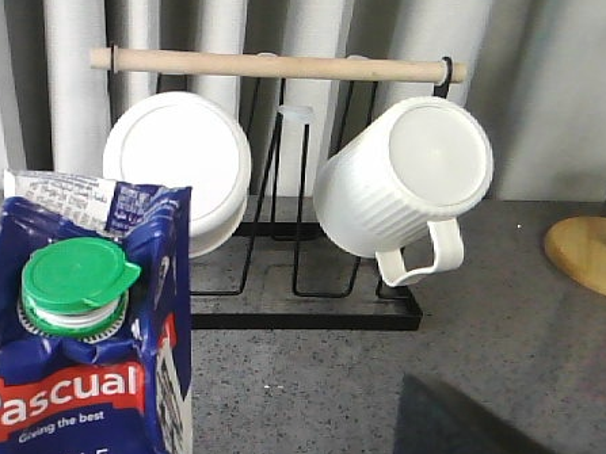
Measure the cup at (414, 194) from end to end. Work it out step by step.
Actual size ~ 11.4 cm
Edge pixels: (348, 251), (486, 135)
Size in the image = sqrt((486 - 348)**2 + (251 - 135)**2) = 180 px
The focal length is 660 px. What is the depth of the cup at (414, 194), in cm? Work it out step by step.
Depth = focal length * actual size / size in the image = 660 * 11.4 / 180 = 41.8 cm
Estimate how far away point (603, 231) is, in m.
0.611
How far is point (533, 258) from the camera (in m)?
0.585
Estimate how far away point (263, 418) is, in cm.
40.6
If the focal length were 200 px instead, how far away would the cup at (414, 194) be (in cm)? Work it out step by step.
Depth = focal length * actual size / size in the image = 200 * 11.4 / 180 = 12.7 cm
